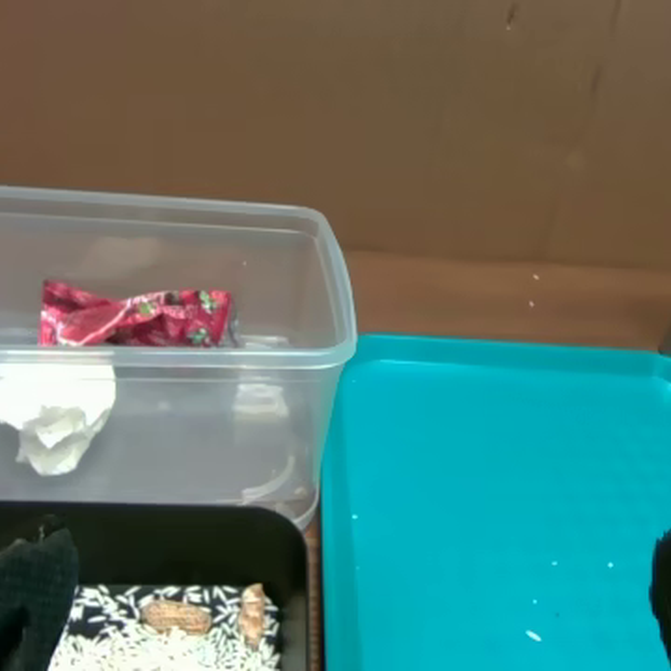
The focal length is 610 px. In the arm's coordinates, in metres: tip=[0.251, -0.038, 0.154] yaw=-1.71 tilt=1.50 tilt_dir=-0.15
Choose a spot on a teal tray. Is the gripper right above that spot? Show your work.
Teal tray: pixel (524, 455)
Going straight down, the gripper lands: below the image
Offset right in the image: about 0.121 m
Offset up in the image: about 0.222 m
Image right, in the arm's axes = (cos(yaw), sin(yaw)) = (cos(-1.71), sin(-1.71)) = (-0.139, -0.990)
Image up, in the arm's axes = (-sin(yaw), cos(yaw)) = (0.990, -0.139)
Move = offset right * image right + offset up * image up = 0.121 * (-0.139, -0.990) + 0.222 * (0.990, -0.139) = (0.203, -0.151) m
Target = tip + move = (0.251, -0.038) + (0.203, -0.151) = (0.454, -0.189) m
Length of the move = sqrt(0.203^2 + (-0.151)^2) = 0.253 m
Lined up (within 0.02 m)? 0.253 >= 0.02, so no
